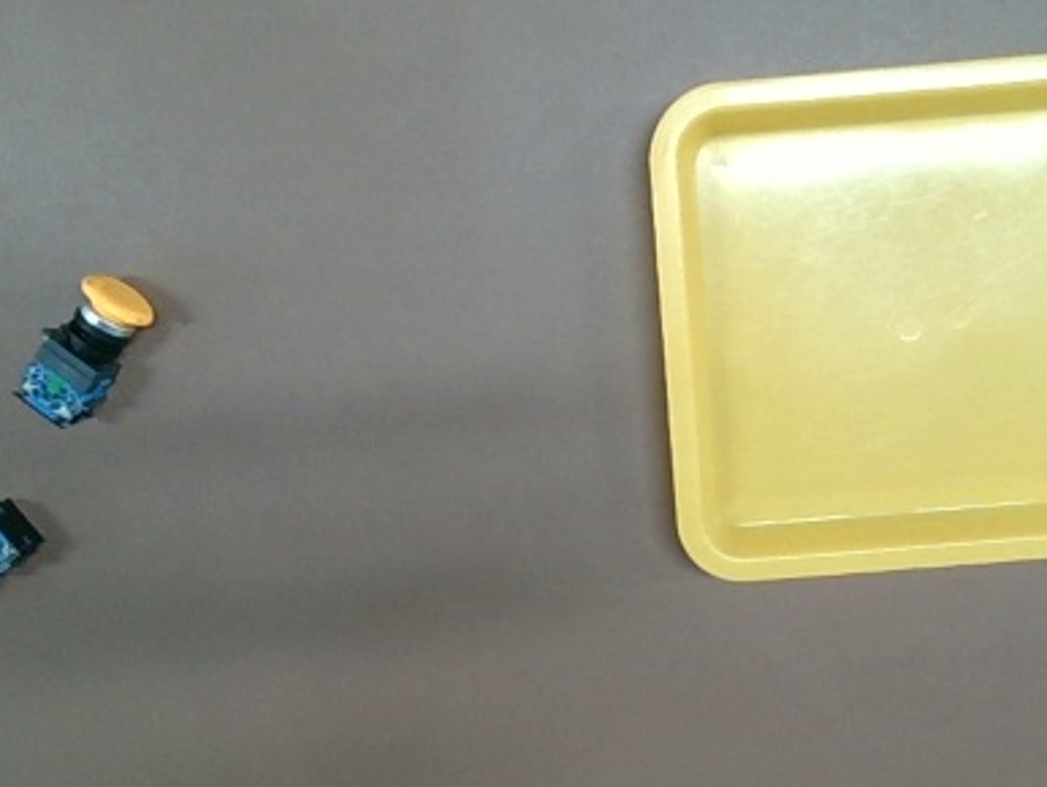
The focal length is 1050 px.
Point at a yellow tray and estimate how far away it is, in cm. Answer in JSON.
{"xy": [977, 302], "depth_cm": 57.9}
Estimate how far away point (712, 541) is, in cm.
58.7
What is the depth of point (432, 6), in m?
0.539
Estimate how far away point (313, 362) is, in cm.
58.8
